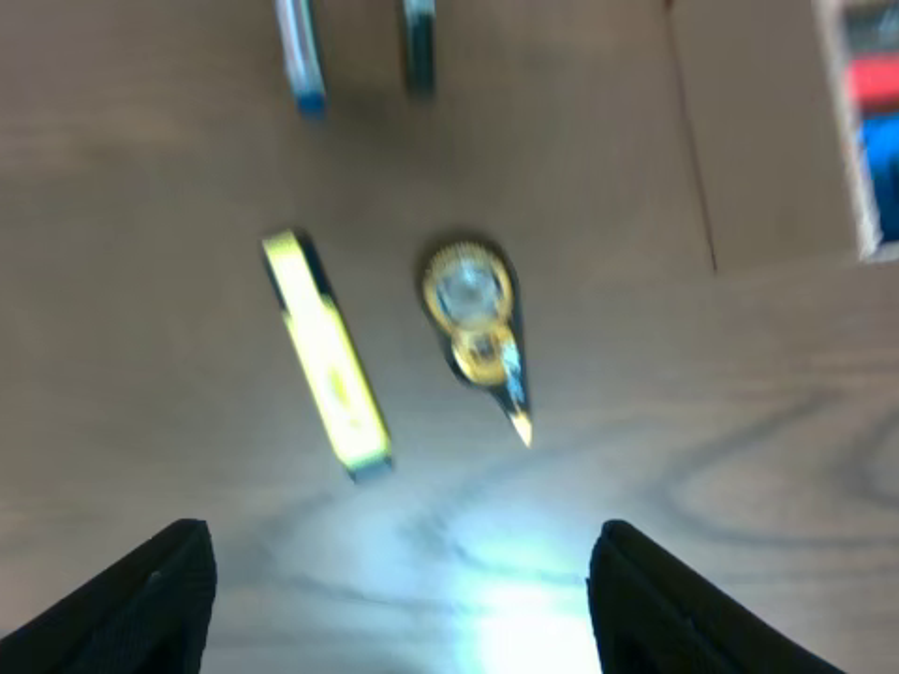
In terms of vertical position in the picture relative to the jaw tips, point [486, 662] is further down.
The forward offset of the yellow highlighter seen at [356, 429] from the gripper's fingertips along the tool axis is 16.5 centimetres.
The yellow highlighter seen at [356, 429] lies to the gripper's left.
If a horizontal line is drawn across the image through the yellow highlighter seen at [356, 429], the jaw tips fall below it.
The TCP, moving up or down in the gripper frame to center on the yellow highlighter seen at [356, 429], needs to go 9.1 centimetres down.
